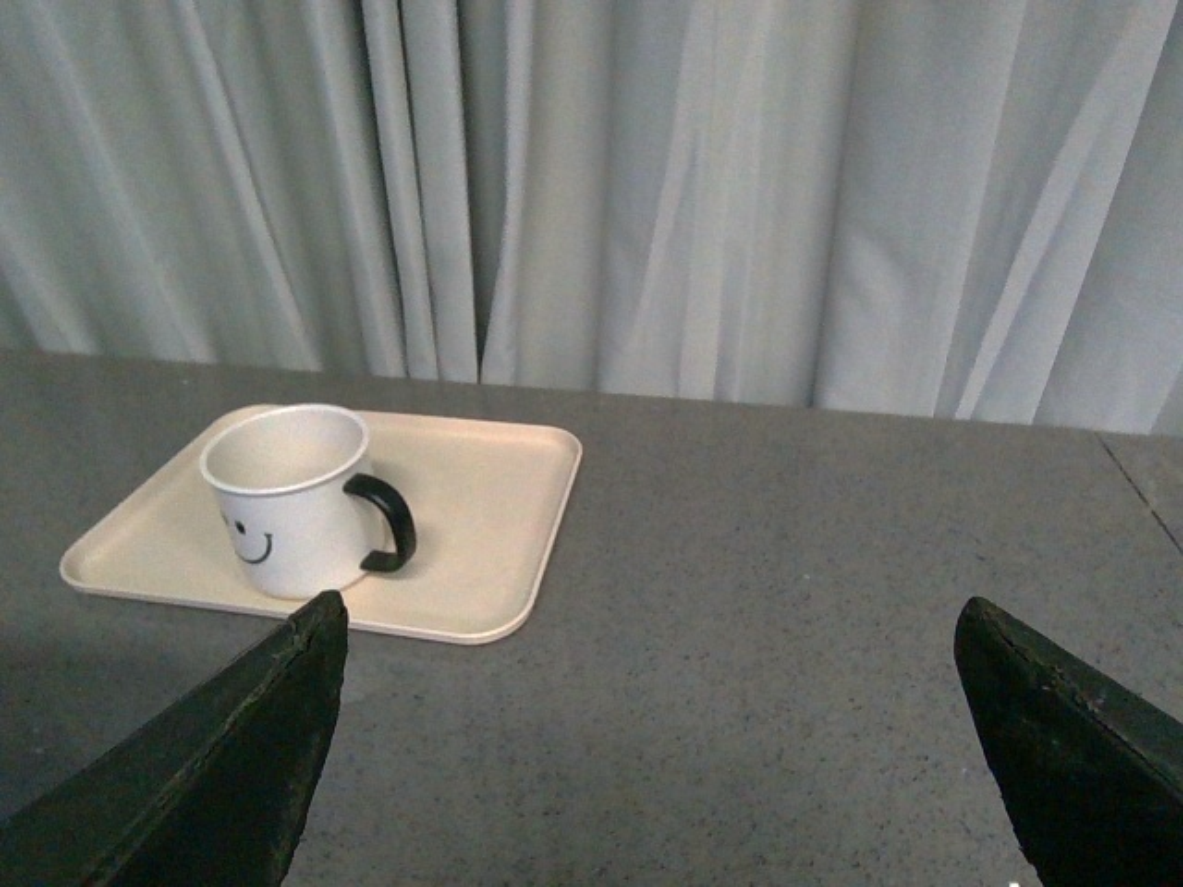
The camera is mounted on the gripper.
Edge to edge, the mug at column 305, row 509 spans 0.088 m.
